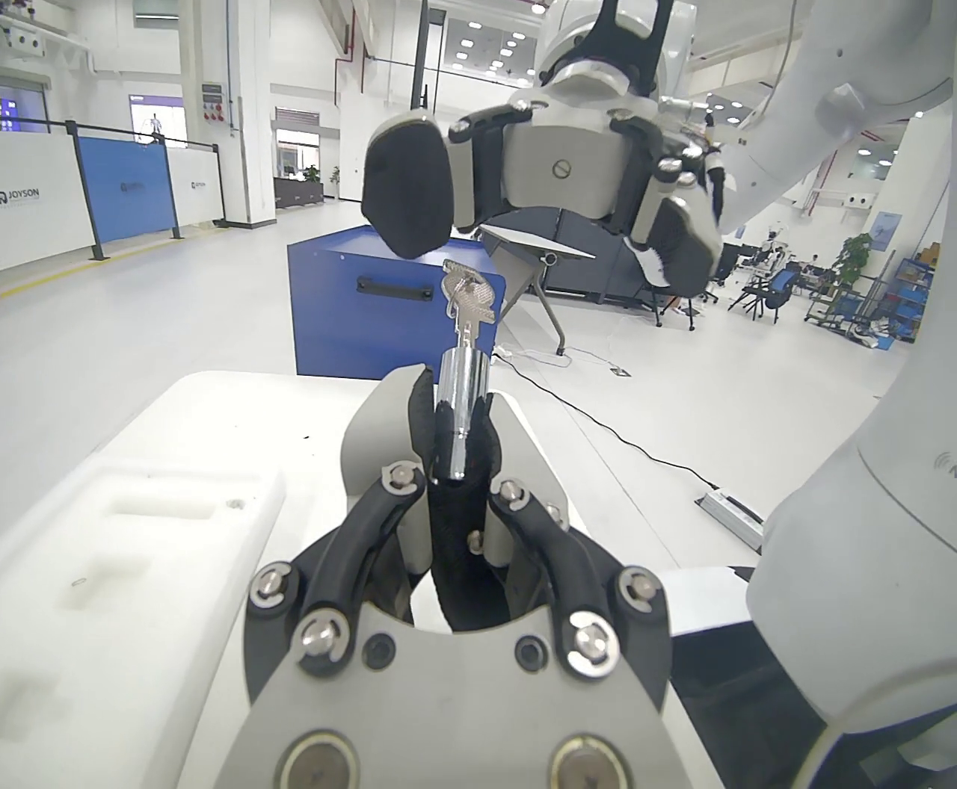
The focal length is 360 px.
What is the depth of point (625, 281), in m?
4.464
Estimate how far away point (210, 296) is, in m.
2.655
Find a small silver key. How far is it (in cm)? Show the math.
Location: (469, 294)
Endpoints: (448, 305), (494, 295)
Apparent span = √((494 - 448)² + (305 - 295)²) = 47 px
Real span ≈ 2.0 cm
Depth = focal length × real span / apparent span = 360 × 2.0 / 47 = 15.3 cm
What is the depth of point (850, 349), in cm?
453.2
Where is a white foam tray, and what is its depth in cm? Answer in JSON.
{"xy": [124, 576], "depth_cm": 27.0}
